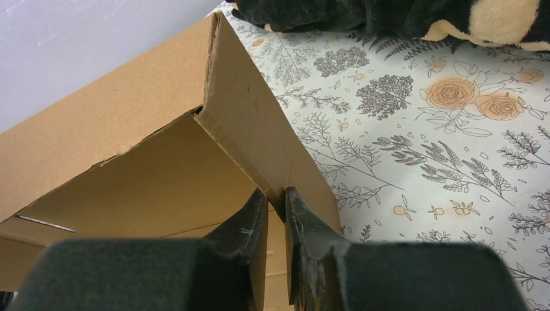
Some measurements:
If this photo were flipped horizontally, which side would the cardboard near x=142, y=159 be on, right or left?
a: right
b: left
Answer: a
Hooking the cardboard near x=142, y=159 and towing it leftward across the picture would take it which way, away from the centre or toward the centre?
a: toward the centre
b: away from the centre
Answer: b
